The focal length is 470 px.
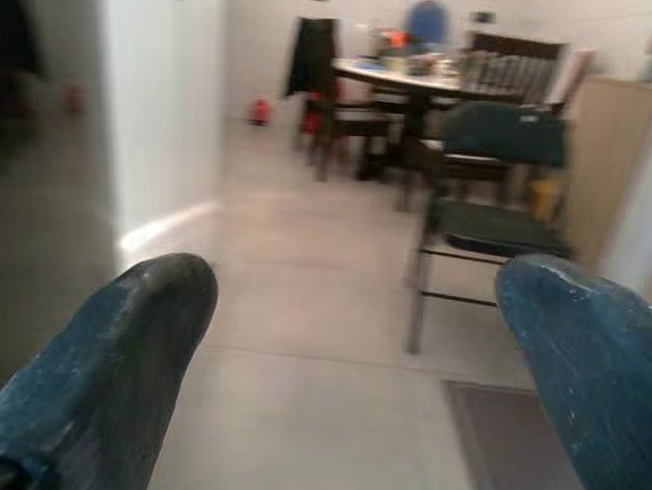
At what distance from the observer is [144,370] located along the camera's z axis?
0.233ft

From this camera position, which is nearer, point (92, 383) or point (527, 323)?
point (92, 383)

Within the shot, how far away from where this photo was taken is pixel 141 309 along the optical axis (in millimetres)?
74

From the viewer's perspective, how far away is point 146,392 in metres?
0.072

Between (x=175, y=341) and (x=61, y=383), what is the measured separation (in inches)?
1.00

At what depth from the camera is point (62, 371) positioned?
6.1cm

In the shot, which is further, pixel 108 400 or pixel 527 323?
pixel 527 323

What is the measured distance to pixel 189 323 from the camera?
9.1 cm

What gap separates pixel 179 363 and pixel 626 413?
73 millimetres

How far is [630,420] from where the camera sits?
0.065 meters

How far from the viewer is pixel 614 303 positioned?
0.245 ft

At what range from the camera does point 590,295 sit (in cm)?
7.8

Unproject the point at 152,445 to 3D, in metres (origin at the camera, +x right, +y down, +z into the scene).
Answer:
(-0.028, 0.032, 0.075)

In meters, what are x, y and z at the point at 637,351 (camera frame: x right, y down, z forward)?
(0.045, 0.015, 0.066)

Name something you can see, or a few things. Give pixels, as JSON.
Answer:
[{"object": "dining table", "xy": [423, 73]}]

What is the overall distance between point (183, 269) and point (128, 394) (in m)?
0.029
